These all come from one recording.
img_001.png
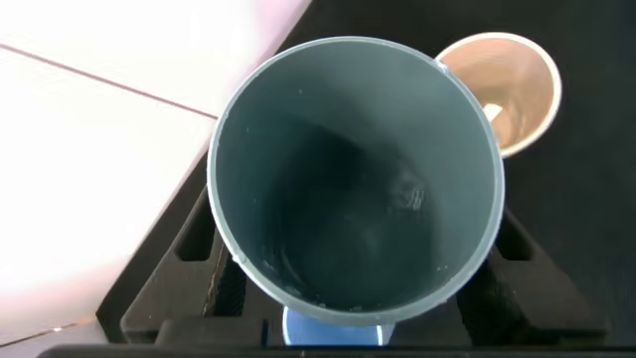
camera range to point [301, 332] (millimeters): 248
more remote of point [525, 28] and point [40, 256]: point [40, 256]
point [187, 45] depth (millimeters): 339
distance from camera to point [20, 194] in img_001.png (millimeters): 338
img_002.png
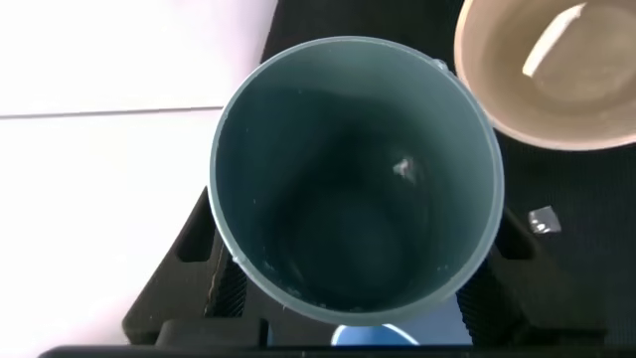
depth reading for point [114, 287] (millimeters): 451
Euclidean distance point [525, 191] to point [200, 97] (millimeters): 323
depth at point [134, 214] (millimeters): 390
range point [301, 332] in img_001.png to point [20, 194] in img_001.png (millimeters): 331
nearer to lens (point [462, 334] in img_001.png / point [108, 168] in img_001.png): point [462, 334] in img_001.png
